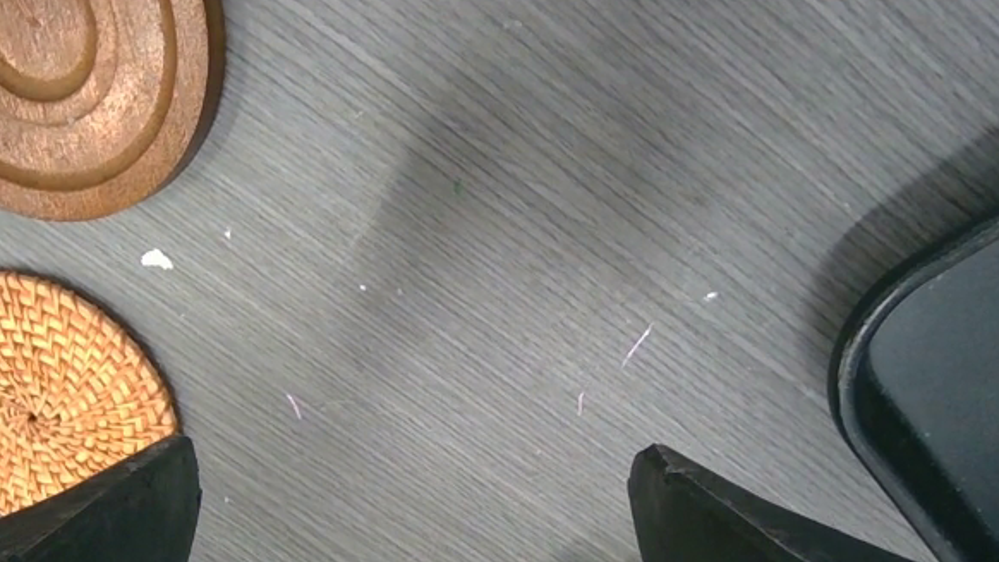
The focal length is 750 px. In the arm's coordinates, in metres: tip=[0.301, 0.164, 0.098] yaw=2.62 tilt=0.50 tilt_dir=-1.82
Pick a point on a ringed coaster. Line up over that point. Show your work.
Ringed coaster: pixel (38, 50)
Going straight down, the gripper lands at: (456, 317)
Error right in the image ≈ -0.119 m
Error up in the image ≈ 0.077 m
Image right, in the arm's axes = (cos(yaw), sin(yaw)) = (cos(2.62), sin(2.62)) = (-0.867, 0.498)
Image up, in the arm's axes = (-sin(yaw), cos(yaw)) = (-0.498, -0.867)
Move = error right × image right + error up × image up = -0.119 × (-0.867, 0.498) + 0.077 × (-0.498, -0.867) = (0.065, -0.126) m
Goal = tip + move = (0.301, 0.164) + (0.065, -0.126) = (0.366, 0.038) m
Length of the move = √(0.065² + (-0.126)²) = 0.142 m
Lined up already (within 0.02 m)? 0.142 ≥ 0.02, so no
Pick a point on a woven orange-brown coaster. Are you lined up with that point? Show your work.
Woven orange-brown coaster: pixel (38, 401)
Going straight down, the gripper lands at: (456, 317)
Error right in the image ≈ -0.150 m
Error up in the image ≈ -0.039 m
Image right, in the arm's axes = (cos(yaw), sin(yaw)) = (cos(2.62), sin(2.62)) = (-0.867, 0.498)
Image up, in the arm's axes = (-sin(yaw), cos(yaw)) = (-0.498, -0.867)
Move = error right × image right + error up × image up = -0.150 × (-0.867, 0.498) + (-0.039) × (-0.498, -0.867) = (0.149, -0.041) m
Goal = tip + move = (0.301, 0.164) + (0.149, -0.041) = (0.450, 0.123) m
Length of the move = √(0.149² + (-0.041)²) = 0.155 m
Lined up (within 0.02 m)? 0.155 ≥ 0.02, so no
